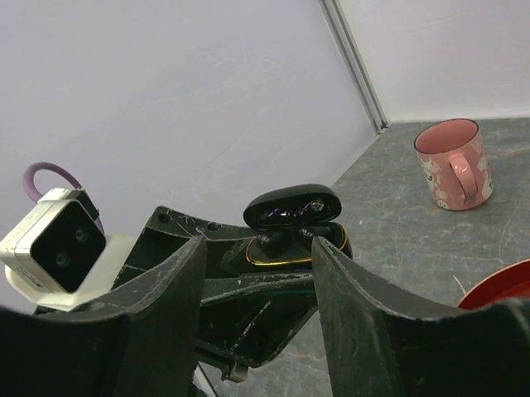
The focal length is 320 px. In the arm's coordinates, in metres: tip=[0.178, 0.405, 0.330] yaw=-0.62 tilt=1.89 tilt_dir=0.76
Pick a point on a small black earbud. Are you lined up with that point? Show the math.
Small black earbud: pixel (273, 243)
Spot straight below the gripper: (286, 281)
Offset right in the image ≈ 0.002 m
Offset up in the image ≈ 0.013 m
Image right, in the arm's axes = (cos(yaw), sin(yaw)) = (cos(-0.62), sin(-0.62)) = (0.814, -0.581)
Image up, in the arm's axes = (-sin(yaw), cos(yaw)) = (0.581, 0.814)
Move = offset right · image right + offset up · image up = 0.002 · (0.814, -0.581) + 0.013 · (0.581, 0.814) = (0.009, 0.009) m
New position = tip + move = (0.178, 0.405) + (0.009, 0.009) = (0.187, 0.414) m
Length of the move = √(0.009² + 0.009²) = 0.013 m
Lined up (within 0.02 m)? 0.013 < 0.02, so yes
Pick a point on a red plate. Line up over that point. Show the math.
Red plate: pixel (510, 281)
Spot straight below the gripper: (286, 281)
Offset right in the image ≈ 0.163 m
Offset up in the image ≈ 0.158 m
Image right, in the arm's axes = (cos(yaw), sin(yaw)) = (cos(-0.62), sin(-0.62)) = (0.814, -0.581)
Image up, in the arm's axes = (-sin(yaw), cos(yaw)) = (0.581, 0.814)
Move = offset right · image right + offset up · image up = 0.163 · (0.814, -0.581) + 0.158 · (0.581, 0.814) = (0.224, 0.034) m
New position = tip + move = (0.178, 0.405) + (0.224, 0.034) = (0.402, 0.439) m
Length of the move = √(0.224² + 0.034²) = 0.227 m
Lined up already (within 0.02 m)? 0.227 ≥ 0.02, so no
